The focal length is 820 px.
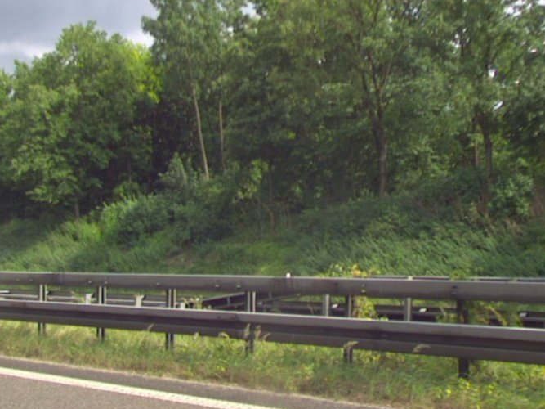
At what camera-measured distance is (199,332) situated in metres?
9.58

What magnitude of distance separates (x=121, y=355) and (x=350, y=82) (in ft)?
108

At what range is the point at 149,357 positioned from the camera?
32.3ft

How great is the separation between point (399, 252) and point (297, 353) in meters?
27.5

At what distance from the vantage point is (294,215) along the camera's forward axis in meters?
46.0

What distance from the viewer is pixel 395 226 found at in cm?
3863

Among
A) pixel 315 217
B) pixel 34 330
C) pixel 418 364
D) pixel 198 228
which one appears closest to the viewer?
pixel 418 364

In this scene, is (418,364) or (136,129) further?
(136,129)

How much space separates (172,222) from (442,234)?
18.7 metres

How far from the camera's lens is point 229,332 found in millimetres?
9381

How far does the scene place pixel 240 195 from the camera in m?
47.2

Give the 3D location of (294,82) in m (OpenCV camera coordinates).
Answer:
(1.01, -5.91, 41.15)

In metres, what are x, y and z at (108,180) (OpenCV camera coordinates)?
(-13.05, -1.88, 63.87)

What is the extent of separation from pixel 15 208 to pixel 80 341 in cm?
6286

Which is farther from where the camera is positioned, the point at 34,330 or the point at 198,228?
the point at 198,228

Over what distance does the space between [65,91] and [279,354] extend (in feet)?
158

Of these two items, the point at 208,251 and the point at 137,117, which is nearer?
the point at 208,251

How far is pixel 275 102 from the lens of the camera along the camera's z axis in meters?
42.8

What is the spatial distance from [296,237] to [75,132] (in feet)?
61.7

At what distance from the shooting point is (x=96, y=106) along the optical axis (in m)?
55.3

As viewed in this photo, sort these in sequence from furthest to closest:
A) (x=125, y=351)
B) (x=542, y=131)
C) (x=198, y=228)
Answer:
(x=198, y=228) → (x=542, y=131) → (x=125, y=351)

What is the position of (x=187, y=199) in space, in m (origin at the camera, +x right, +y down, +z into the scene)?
(-5.34, -0.31, 50.42)

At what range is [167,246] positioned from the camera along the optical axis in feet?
153
